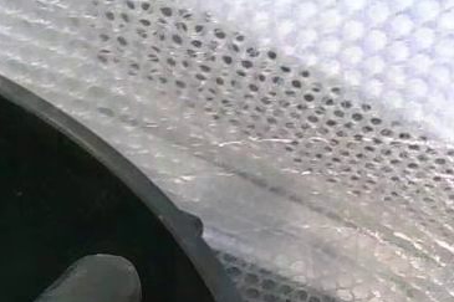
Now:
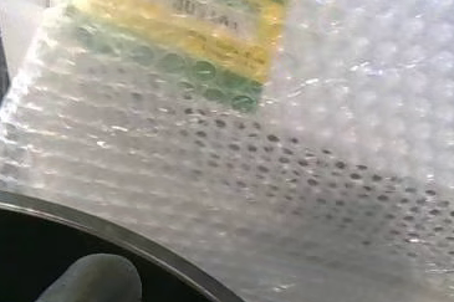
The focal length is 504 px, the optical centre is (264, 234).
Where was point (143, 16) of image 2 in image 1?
out of view
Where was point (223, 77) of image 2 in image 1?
out of view
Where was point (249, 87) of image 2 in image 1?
out of view
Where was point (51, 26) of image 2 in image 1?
out of view
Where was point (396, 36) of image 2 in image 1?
out of view
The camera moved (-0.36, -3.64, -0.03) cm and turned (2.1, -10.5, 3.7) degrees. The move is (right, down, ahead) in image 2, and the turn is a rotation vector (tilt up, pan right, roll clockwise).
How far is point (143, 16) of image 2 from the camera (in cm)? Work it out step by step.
Match in image 1: out of view, so can't triangulate
Depth ≈ 16.1 cm
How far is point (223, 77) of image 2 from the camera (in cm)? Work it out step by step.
Match in image 1: out of view, so can't triangulate
Depth ≈ 17.2 cm
